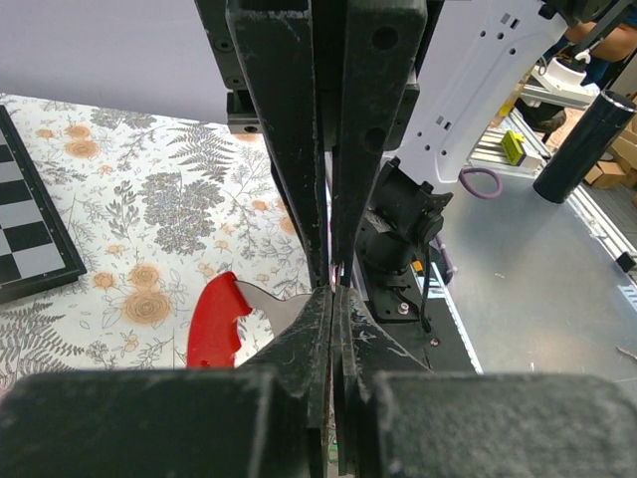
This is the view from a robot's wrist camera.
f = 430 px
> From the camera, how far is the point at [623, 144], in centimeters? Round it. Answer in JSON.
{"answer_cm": 285}
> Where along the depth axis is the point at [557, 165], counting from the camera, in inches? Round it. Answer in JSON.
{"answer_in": 31}
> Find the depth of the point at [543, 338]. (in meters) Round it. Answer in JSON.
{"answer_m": 0.55}
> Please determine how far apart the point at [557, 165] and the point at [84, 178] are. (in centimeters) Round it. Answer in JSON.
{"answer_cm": 78}
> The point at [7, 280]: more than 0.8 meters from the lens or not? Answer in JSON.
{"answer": false}
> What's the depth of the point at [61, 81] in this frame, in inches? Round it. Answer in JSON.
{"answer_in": 26}
